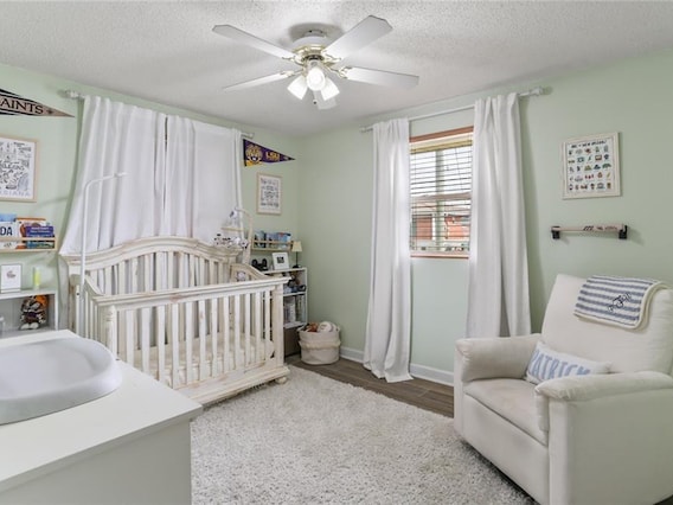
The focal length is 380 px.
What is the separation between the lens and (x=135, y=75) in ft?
8.36

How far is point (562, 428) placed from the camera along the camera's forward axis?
1.45 metres

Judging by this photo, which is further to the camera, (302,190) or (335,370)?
(302,190)

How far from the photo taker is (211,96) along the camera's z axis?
116 inches

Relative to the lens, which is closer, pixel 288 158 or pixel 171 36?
pixel 171 36

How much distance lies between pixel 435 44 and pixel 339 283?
232 centimetres

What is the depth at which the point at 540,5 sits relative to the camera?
178 centimetres

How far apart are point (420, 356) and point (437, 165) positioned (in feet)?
5.36

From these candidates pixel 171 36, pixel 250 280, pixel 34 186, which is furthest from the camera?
pixel 250 280

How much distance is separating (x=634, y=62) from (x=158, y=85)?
10.2ft

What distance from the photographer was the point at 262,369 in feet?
9.64

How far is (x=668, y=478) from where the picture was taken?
1606 millimetres

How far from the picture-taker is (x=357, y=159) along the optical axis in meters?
3.64

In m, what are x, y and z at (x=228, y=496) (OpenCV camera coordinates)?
(-0.49, 1.11, 1.74)

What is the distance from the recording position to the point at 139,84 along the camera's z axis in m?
2.70

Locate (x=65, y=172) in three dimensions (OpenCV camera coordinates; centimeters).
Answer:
(-187, -55, 265)

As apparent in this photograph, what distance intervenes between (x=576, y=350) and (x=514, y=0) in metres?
1.77

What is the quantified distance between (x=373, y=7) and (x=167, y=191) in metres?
2.11

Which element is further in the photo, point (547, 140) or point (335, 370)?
point (335, 370)

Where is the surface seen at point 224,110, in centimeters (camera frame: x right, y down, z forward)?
(-96, -122, 327)

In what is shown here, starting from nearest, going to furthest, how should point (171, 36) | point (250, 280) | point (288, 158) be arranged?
point (171, 36) → point (250, 280) → point (288, 158)

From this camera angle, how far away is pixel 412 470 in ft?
6.32

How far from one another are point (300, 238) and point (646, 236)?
2969mm
